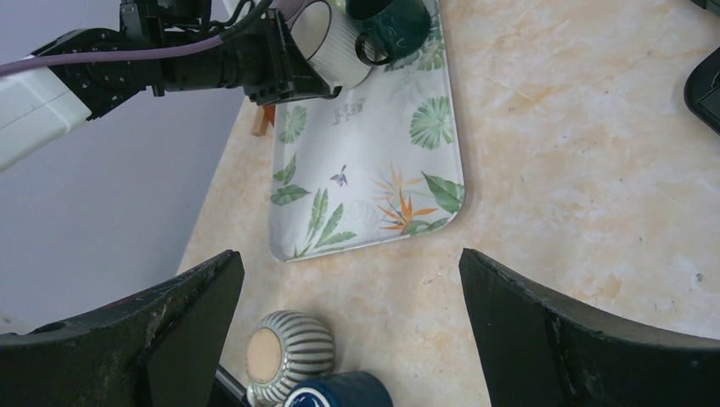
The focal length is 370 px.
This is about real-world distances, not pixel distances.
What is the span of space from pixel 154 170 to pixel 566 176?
0.690 metres

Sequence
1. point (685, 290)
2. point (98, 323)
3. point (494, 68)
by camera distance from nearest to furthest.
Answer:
point (98, 323) → point (685, 290) → point (494, 68)

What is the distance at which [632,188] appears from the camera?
0.314 metres

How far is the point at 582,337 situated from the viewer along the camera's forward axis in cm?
6.9

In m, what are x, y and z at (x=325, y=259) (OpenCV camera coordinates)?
(-0.047, 0.072, 0.497)

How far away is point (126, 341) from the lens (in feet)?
0.245

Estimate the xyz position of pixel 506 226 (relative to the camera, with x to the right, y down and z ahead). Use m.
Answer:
(0.147, 0.021, 0.369)

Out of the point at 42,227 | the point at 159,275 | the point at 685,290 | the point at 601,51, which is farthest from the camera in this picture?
the point at 159,275

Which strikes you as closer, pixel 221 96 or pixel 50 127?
pixel 50 127

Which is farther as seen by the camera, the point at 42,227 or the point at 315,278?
the point at 42,227

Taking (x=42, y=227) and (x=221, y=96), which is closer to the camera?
(x=42, y=227)

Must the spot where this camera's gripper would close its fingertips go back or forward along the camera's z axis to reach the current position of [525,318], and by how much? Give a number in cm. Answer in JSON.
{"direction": "back", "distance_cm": 5.7}

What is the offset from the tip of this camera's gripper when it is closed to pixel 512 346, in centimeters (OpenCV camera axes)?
(4.6, 1.8, -4.9)

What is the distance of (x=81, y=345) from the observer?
0.063 metres

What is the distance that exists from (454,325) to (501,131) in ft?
0.699

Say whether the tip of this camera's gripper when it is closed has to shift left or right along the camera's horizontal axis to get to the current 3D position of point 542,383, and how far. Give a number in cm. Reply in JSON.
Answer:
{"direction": "right", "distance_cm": 4.6}

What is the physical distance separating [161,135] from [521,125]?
2.080 ft

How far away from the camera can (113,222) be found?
2.183 feet

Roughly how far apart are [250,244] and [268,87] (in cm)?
27.8

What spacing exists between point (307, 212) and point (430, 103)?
0.228 meters

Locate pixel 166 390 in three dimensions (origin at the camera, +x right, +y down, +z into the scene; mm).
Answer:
(-48, 46, 90)

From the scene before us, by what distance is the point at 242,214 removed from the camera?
0.637 m

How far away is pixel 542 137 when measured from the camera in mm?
372

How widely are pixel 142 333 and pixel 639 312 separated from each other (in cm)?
34.5

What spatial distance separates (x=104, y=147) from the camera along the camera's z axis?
24.87 inches

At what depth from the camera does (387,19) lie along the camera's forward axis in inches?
17.93

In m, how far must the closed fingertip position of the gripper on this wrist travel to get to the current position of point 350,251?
0.329
